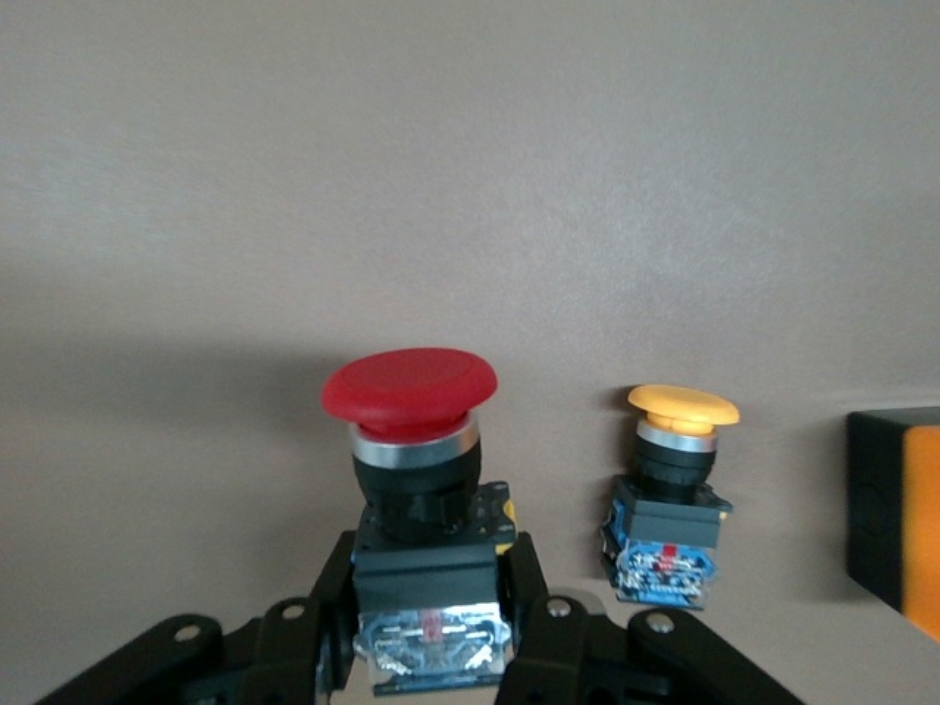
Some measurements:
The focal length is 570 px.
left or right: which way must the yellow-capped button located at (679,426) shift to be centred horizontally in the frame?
Left.

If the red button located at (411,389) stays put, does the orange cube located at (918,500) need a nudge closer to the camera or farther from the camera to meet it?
Closer.

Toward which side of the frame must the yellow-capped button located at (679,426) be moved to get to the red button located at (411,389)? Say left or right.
Left.

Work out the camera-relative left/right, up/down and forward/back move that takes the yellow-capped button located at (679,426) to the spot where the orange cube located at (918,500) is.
Right: 7.7 centimeters; down: 2.4 centimeters; back: 0.7 centimeters.

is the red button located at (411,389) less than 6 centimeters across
Yep.

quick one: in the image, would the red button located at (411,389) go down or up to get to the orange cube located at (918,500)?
Down.

